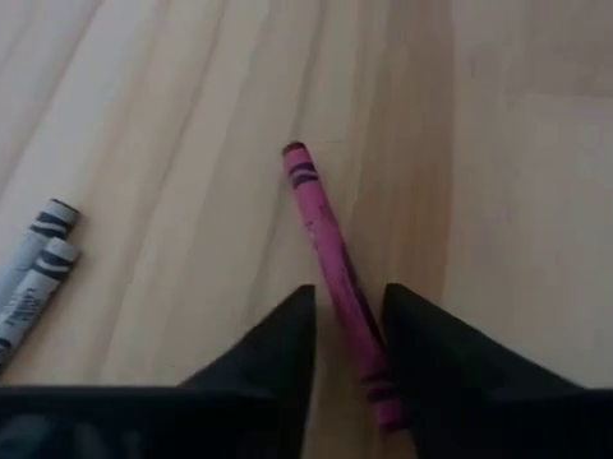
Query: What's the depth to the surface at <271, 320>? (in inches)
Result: About 3.2 inches.
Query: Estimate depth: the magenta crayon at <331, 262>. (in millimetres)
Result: About 100 millimetres.
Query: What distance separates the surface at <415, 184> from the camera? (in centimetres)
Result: About 10.9 centimetres.
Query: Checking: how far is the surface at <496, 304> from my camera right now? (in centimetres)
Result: About 9.6 centimetres.
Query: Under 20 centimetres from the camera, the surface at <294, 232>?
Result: Yes.
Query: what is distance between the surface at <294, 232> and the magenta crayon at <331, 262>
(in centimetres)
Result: About 1.5 centimetres.
